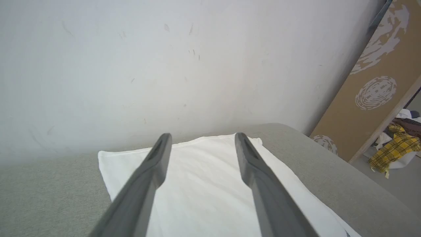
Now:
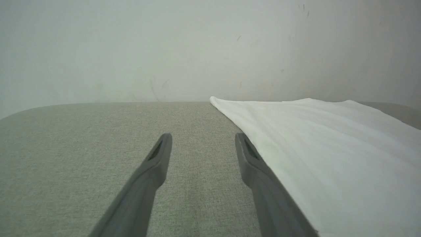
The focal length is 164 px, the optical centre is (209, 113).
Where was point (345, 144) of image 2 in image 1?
[212, 200]
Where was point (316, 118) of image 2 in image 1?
[200, 167]
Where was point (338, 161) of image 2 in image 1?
[199, 226]
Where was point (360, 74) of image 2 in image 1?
[254, 100]
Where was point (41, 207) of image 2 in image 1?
out of view
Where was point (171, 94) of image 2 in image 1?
[60, 142]
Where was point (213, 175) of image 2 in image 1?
out of view
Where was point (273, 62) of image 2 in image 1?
[175, 99]
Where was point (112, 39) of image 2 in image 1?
out of view
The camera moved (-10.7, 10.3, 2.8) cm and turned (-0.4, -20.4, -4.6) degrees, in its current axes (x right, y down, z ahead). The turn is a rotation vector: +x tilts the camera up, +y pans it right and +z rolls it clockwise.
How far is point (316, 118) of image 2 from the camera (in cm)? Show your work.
Same point in image 1: (200, 167)
Lens distortion: small
With the camera's turn undone = (200, 167) rotated by (0.4, 20.4, 4.6) degrees = (255, 169)
Parallax in x = 255 - 316 = -61 px
Pixels from centre = 255 - 209 = 46 px
Depth = (focal length * move right - pixels from centre * move ahead) / parallax = (164 * (-10.7) - 46 * 2.8) / (-61) = (-1754.8 - 128.8) / (-61) = -1883.6 / (-61) = 30.9 cm
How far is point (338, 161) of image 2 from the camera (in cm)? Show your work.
Same point in image 1: (199, 226)
Lens distortion: small
With the camera's turn undone = (199, 226) rotated by (0.4, 20.4, 4.6) degrees = (249, 229)
Parallax in x = 249 - 338 = -89 px
Pixels from centre = 249 - 209 = 40 px
Depth = (focal length * move right - pixels from centre * move ahead) / parallax = (164 * (-10.7) - 40 * 2.8) / (-89) = (-1754.8 - 112) / (-89) = -1866.8 / (-89) = 21.0 cm
